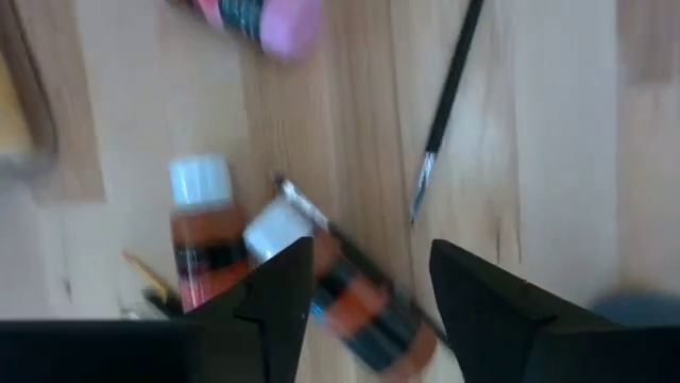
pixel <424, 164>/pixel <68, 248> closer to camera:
pixel <424, 164>
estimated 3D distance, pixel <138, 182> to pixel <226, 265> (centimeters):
7.8
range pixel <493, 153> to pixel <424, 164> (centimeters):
3.3
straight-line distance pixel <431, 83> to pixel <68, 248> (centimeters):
22.1
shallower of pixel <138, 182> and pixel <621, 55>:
pixel <621, 55>
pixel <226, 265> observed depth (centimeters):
15.8
